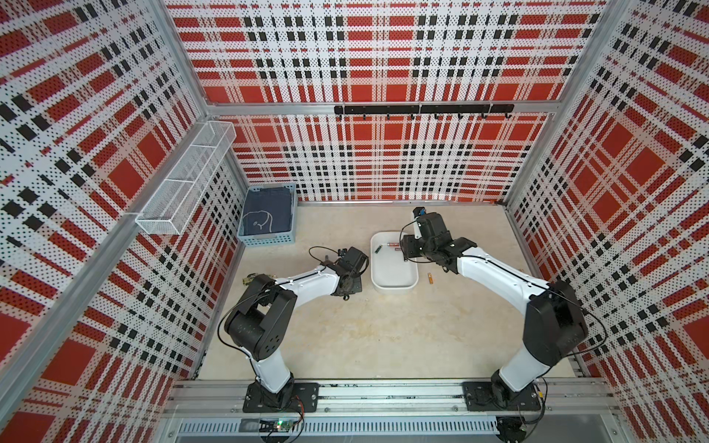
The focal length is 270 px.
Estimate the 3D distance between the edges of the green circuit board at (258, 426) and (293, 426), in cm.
11.6
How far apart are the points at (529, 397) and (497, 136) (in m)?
0.87
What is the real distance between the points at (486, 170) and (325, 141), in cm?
68.5
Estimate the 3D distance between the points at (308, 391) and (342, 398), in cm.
9.8
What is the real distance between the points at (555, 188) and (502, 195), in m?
0.28
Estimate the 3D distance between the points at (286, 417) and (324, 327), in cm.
25.5
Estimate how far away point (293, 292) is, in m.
0.51
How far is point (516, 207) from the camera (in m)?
1.24
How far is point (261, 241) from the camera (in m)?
1.06
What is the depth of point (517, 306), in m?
0.51
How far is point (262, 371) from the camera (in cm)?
55.4
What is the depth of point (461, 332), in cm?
87.5
